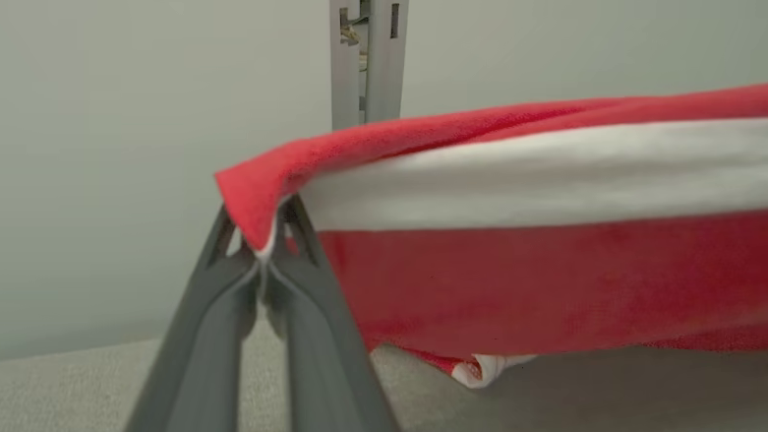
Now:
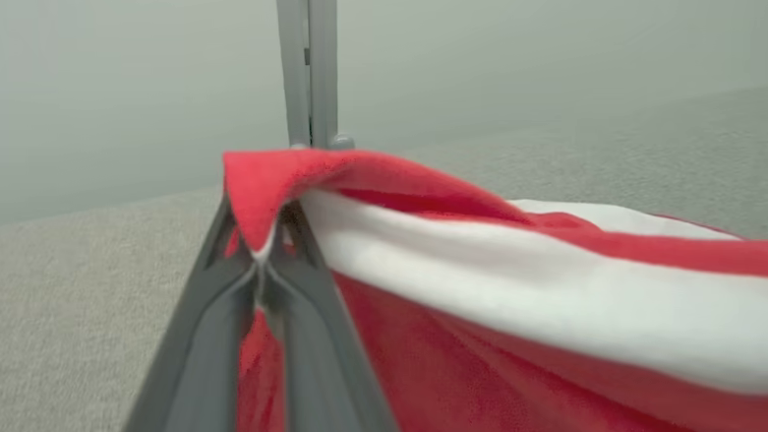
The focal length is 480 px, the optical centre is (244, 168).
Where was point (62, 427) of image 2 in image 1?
out of view
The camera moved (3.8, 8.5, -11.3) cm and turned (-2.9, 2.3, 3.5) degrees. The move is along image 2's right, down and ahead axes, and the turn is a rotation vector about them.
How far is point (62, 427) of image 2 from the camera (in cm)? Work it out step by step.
Same point in image 1: out of view, so can't triangulate
Depth: about 22.1 cm
